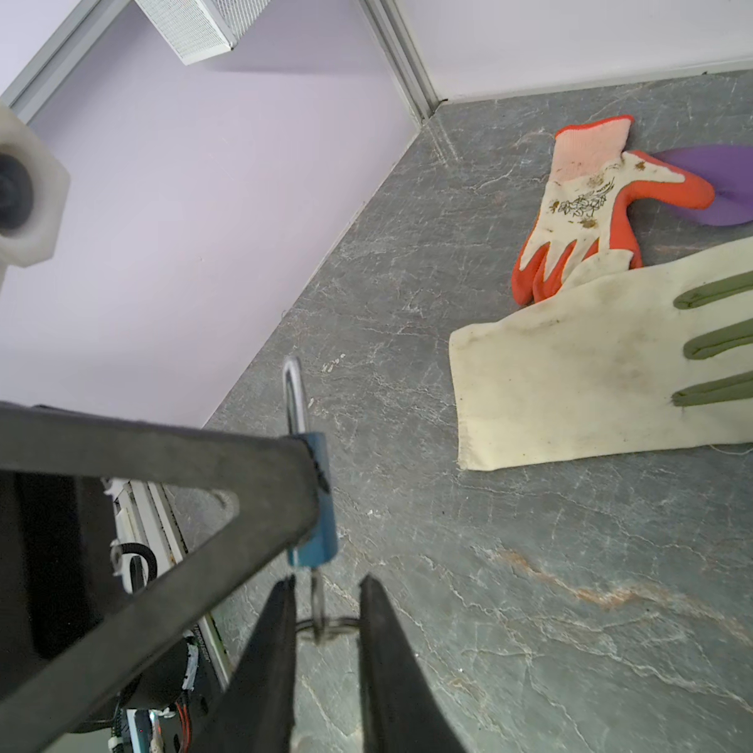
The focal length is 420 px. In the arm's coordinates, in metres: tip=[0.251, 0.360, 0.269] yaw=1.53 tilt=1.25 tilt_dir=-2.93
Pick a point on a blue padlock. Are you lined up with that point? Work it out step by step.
Blue padlock: pixel (323, 540)
Going straight down, the gripper lands at: (321, 603)
Gap right in the image ≈ 0.011 m
Gap up in the image ≈ 0.007 m
Image right, in the arm's axes = (cos(yaw), sin(yaw)) = (cos(1.53), sin(1.53)) = (0.041, 0.999)
Image up, in the arm's axes = (-sin(yaw), cos(yaw)) = (-0.999, 0.041)
Move = gap right × image right + gap up × image up = 0.011 × (0.041, 0.999) + 0.007 × (-0.999, 0.041) = (-0.007, 0.011) m
Target = tip + move = (0.251, 0.360) + (-0.007, 0.011) = (0.244, 0.371) m
Length of the move = √((-0.007)² + 0.011²) = 0.013 m
Lined up (within 0.02 m)? 0.013 < 0.02, so yes
